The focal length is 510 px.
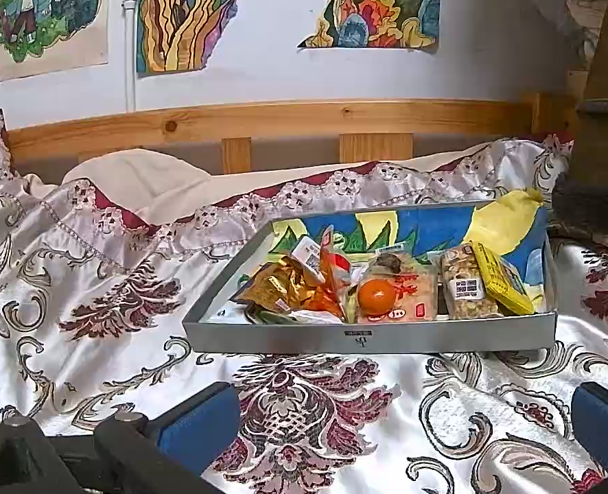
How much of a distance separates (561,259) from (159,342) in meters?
0.42

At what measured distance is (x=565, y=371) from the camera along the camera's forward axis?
0.38m

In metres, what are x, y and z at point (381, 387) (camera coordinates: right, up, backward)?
(0.057, -0.108, -0.380)

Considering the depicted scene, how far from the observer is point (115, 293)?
626mm

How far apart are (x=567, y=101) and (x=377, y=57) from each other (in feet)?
1.08

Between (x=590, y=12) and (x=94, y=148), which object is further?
(x=94, y=148)

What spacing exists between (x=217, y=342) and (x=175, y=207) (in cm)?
32.9

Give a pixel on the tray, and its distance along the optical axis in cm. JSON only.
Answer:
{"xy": [372, 336], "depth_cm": 43.0}

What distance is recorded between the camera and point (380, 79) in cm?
83.9

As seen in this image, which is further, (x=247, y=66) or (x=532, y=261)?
(x=247, y=66)

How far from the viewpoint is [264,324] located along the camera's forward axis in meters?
0.47

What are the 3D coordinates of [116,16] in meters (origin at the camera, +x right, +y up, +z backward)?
(-0.349, 0.402, -0.806)

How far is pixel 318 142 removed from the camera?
813mm

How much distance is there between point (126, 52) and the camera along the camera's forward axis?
0.83 m

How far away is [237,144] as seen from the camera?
0.82 meters

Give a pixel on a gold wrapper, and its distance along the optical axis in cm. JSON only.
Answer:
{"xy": [280, 288], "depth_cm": 49.6}

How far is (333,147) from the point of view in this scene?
81.4cm

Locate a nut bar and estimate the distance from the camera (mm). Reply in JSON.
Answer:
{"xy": [469, 291], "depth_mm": 434}

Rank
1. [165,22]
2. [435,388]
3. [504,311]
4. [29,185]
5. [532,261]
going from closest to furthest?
[435,388], [504,311], [532,261], [29,185], [165,22]

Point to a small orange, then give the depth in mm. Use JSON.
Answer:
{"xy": [377, 298], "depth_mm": 453}

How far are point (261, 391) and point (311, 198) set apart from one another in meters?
0.38
